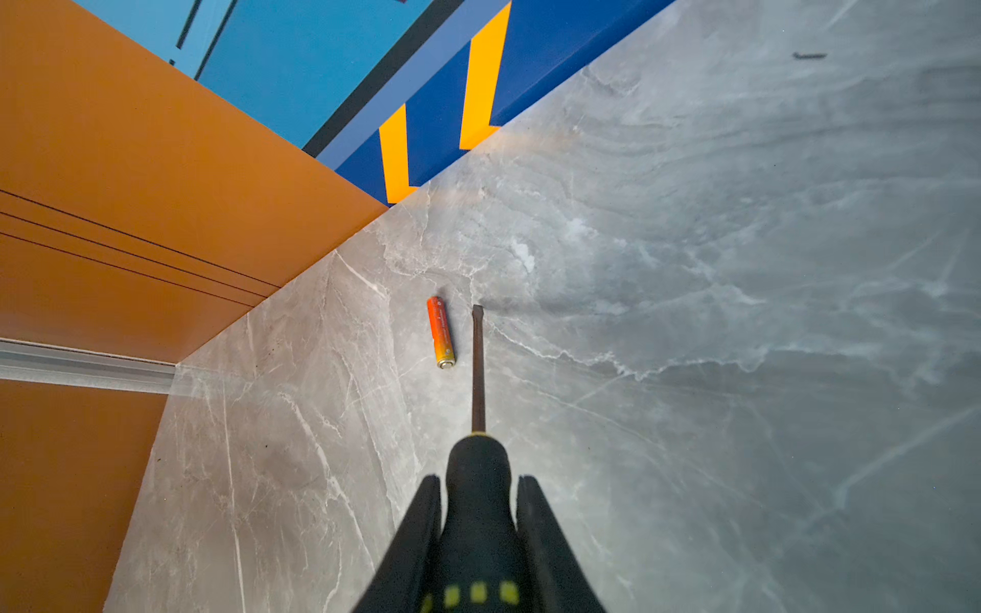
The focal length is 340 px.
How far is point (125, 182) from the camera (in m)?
0.265
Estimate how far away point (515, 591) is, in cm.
6.1
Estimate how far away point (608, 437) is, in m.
0.137
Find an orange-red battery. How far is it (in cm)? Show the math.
Location: (437, 309)
Edge pixels: (434, 296), (447, 368)
Apparent size = sqrt((447 - 434)^2 + (368 - 296)^2) = 73 px
Physical size: about 4.3 cm
Depth = focal length * physical size / apparent size = 340 * 4.3 / 73 = 20.0 cm
